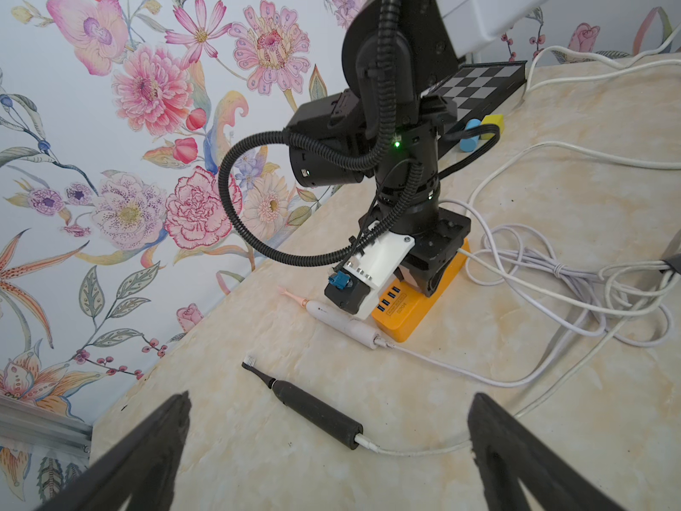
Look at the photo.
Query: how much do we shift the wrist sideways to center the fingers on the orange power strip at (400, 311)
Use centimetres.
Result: About 8.5 cm right, I think.
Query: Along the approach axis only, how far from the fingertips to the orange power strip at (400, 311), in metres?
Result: Approximately 0.215 m.
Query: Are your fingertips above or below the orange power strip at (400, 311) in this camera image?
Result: The fingertips appear below the orange power strip at (400, 311) in the camera image.
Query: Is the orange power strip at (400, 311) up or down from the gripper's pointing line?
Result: It's down.
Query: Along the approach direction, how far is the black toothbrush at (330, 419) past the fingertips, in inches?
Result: The black toothbrush at (330, 419): 5.5 in.
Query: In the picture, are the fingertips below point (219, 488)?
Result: No.
